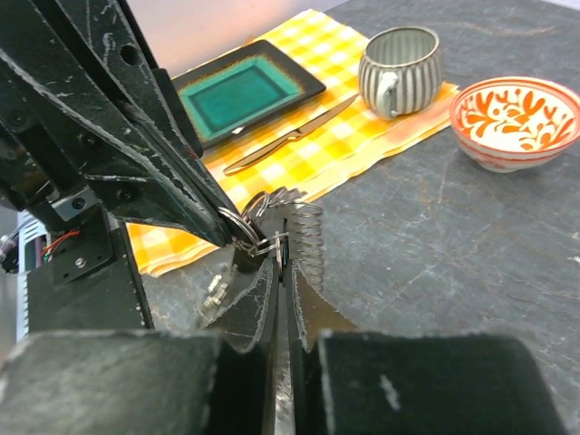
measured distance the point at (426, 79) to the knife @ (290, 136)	17 centimeters
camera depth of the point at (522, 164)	32 centimeters
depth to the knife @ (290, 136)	46 centimeters
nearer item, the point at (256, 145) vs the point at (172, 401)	The point at (172, 401)
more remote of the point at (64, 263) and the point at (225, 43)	The point at (225, 43)
